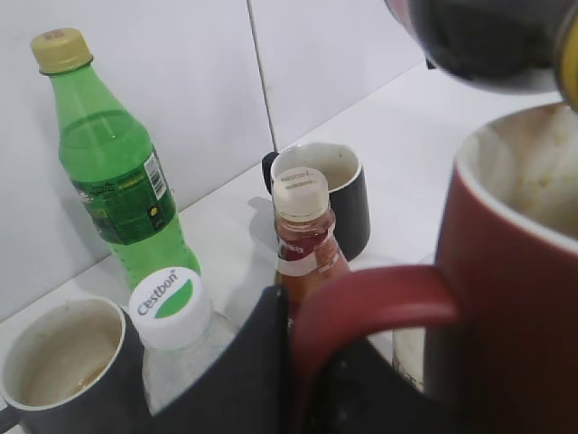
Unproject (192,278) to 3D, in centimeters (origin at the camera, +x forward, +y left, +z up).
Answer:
(19.7, 4.3, -3.4)

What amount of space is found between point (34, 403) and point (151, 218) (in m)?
0.138

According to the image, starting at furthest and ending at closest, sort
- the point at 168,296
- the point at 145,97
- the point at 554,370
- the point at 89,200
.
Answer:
the point at 145,97, the point at 89,200, the point at 168,296, the point at 554,370

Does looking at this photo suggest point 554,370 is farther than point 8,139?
No

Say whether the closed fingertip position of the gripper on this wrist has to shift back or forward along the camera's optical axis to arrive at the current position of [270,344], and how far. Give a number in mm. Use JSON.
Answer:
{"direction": "back", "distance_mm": 33}

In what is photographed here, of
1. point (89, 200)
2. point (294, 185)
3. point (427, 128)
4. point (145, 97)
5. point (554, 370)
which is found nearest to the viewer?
point (554, 370)

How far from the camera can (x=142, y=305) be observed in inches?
7.41

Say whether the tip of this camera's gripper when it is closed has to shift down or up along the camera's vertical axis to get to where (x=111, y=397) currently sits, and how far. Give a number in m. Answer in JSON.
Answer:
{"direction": "down", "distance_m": 0.080}

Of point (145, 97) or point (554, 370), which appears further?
point (145, 97)

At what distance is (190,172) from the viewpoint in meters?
0.500

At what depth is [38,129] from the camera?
36.8 centimetres

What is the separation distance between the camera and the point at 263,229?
46.6 cm

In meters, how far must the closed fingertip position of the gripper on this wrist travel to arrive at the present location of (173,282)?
0.093

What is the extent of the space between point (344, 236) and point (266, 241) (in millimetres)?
88

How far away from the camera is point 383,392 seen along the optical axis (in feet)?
0.234

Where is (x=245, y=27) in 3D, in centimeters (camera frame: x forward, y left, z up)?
(47.9, 4.7, 18.7)

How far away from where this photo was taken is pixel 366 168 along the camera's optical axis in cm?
52.7

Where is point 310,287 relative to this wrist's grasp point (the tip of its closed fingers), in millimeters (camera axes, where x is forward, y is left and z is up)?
(162, -11, -19)

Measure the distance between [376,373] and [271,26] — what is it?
482mm

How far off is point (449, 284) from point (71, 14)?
1.243 ft

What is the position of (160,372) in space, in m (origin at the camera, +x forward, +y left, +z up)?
(0.201, 0.058, -0.076)

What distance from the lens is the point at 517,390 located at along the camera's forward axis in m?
0.069

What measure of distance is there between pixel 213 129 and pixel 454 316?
45.0cm

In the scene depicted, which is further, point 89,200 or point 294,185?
point 89,200

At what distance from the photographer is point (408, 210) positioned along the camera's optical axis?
46.2cm

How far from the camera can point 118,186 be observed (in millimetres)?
304

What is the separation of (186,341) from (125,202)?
15.4 cm
